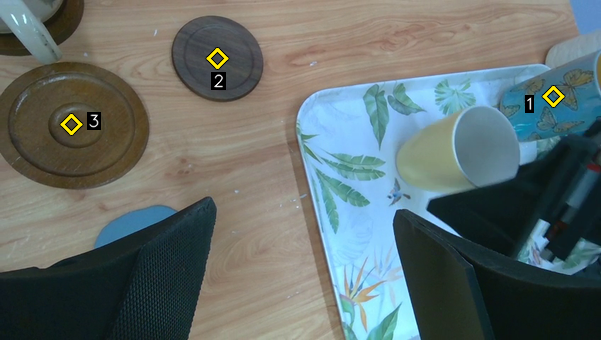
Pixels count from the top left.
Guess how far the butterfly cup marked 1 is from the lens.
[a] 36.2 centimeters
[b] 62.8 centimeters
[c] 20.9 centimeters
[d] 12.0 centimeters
a
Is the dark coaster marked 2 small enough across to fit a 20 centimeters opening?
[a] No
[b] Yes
b
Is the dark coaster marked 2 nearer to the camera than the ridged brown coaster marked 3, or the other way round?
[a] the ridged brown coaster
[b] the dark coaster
a
